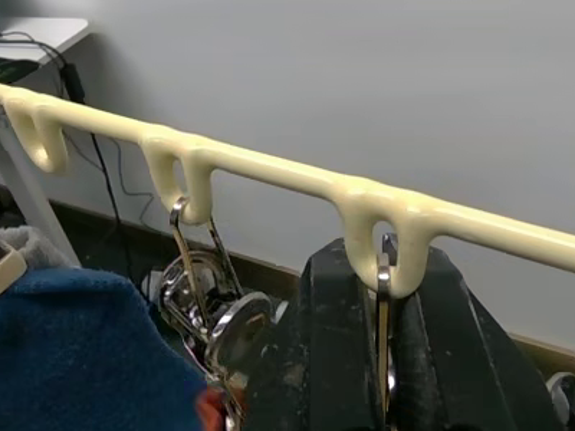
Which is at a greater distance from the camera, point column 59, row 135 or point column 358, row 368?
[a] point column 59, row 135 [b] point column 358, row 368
[a] point column 59, row 135
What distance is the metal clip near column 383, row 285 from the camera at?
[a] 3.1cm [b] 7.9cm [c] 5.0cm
[b] 7.9cm
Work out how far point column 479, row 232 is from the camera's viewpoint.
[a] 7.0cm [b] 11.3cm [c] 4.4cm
[a] 7.0cm
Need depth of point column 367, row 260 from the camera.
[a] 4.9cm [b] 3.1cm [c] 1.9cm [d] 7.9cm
[d] 7.9cm
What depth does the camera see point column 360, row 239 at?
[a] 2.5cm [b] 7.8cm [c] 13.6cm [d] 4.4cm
[b] 7.8cm
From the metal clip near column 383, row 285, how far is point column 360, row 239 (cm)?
0.7cm
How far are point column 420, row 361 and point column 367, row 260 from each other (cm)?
1.6cm
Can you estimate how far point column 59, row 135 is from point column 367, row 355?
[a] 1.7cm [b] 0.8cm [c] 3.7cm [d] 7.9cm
[d] 7.9cm
